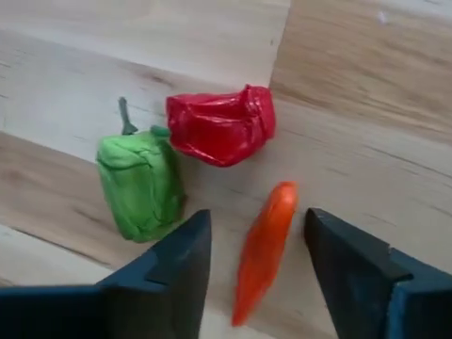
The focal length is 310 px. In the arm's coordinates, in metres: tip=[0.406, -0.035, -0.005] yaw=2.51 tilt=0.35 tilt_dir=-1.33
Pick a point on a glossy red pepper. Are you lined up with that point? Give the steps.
Glossy red pepper: pixel (219, 122)
Where the gripper would land: (266, 222)
Error right in the image ≈ -0.010 m
Error up in the image ≈ 0.035 m
Image right, in the arm's axes = (cos(yaw), sin(yaw)) = (cos(2.51), sin(2.51)) = (-0.807, 0.590)
Image up, in the arm's axes = (-sin(yaw), cos(yaw)) = (-0.590, -0.807)
Move = error right × image right + error up × image up = -0.010 × (-0.807, 0.590) + 0.035 × (-0.590, -0.807) = (-0.013, -0.034) m
Goal = tip + move = (0.406, -0.035) + (-0.013, -0.034) = (0.393, -0.069) m
Length of the move = √((-0.013)² + (-0.034)²) = 0.036 m
Lined up (within 0.02 m)? 0.036 ≥ 0.02, so no
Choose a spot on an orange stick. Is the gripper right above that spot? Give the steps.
Orange stick: pixel (259, 247)
Where the gripper would land: (266, 222)
Error right in the image ≈ 0.000 m
Error up in the image ≈ -0.008 m
Image right, in the arm's axes = (cos(yaw), sin(yaw)) = (cos(2.51), sin(2.51)) = (-0.807, 0.590)
Image up, in the arm's axes = (-sin(yaw), cos(yaw)) = (-0.590, -0.807)
Move = error right × image right + error up × image up = 0.000 × (-0.807, 0.590) + (-0.008) × (-0.590, -0.807) = (0.005, 0.006) m
Goal = tip + move = (0.406, -0.035) + (0.005, 0.006) = (0.411, -0.029) m
Length of the move = √(0.005² + 0.006²) = 0.008 m
Lined up (within 0.02 m)? 0.008 < 0.02, so yes
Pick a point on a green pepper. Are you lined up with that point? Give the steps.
Green pepper: pixel (141, 184)
Where the gripper would land: (266, 222)
Error right in the image ≈ -0.038 m
Error up in the image ≈ 0.015 m
Image right, in the arm's axes = (cos(yaw), sin(yaw)) = (cos(2.51), sin(2.51)) = (-0.807, 0.590)
Image up, in the arm's axes = (-sin(yaw), cos(yaw)) = (-0.590, -0.807)
Move = error right × image right + error up × image up = -0.038 × (-0.807, 0.590) + 0.015 × (-0.590, -0.807) = (0.022, -0.035) m
Goal = tip + move = (0.406, -0.035) + (0.022, -0.035) = (0.428, -0.070) m
Length of the move = √(0.022² + (-0.035)²) = 0.041 m
Lined up (within 0.02 m)? 0.041 ≥ 0.02, so no
